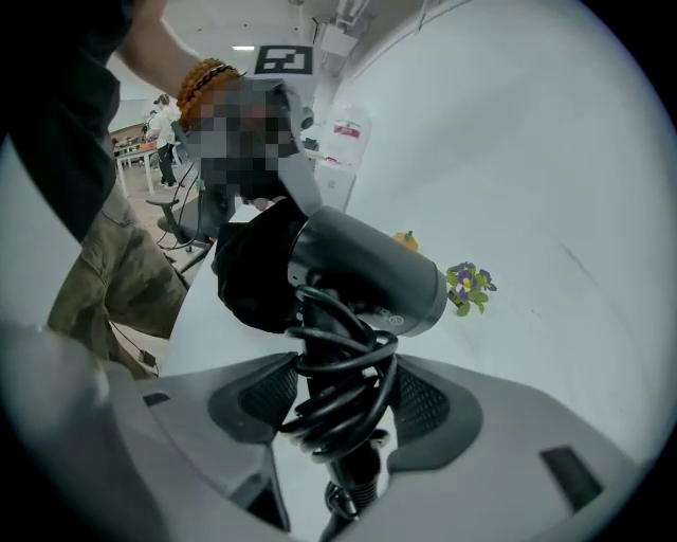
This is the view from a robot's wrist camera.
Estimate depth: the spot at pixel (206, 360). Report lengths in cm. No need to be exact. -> It's 16 cm away.
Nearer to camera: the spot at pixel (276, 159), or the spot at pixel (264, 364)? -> the spot at pixel (264, 364)
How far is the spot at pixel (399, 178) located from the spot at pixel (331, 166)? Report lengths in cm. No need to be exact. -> I get 68 cm.
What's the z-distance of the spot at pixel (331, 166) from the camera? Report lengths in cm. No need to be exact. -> It's about 110 cm away.
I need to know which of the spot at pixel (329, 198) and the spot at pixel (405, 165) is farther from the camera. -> The spot at pixel (329, 198) sits farther back.
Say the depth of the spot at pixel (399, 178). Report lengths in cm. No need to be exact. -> Its depth is about 67 cm.
